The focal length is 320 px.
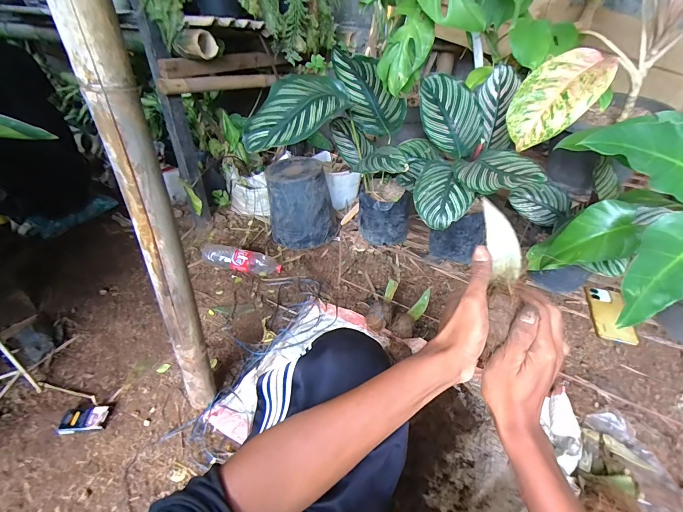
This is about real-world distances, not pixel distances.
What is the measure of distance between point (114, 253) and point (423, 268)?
1.32 m

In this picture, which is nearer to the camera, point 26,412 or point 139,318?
point 26,412

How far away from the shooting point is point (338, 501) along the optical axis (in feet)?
1.07

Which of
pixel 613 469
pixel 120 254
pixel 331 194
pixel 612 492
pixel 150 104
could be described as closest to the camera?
pixel 612 492

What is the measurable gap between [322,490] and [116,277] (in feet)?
4.42

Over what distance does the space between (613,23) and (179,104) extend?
4.850 feet

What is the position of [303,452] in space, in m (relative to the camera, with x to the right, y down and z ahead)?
(-0.034, 0.174, 0.287)

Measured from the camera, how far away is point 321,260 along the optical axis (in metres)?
1.41

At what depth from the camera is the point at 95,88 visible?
0.41 meters

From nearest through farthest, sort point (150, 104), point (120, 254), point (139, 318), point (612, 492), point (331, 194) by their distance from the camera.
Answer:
point (612, 492) < point (139, 318) < point (120, 254) < point (331, 194) < point (150, 104)

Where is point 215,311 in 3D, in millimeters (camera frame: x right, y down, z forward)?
(-446, 197, 1153)

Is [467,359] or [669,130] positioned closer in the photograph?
[467,359]

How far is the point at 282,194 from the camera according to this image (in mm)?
1351

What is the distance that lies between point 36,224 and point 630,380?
7.444ft

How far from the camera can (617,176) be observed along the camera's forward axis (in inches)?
27.04

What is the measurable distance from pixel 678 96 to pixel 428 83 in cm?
93.1

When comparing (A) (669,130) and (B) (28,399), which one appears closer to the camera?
(A) (669,130)

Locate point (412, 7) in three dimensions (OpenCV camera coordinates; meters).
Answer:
(0.131, -0.460, 0.602)

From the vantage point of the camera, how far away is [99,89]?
408 mm

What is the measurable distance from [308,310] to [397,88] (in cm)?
75.1

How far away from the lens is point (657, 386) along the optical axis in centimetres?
96.1

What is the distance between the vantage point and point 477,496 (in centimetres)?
71.6

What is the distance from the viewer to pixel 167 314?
64.4 centimetres
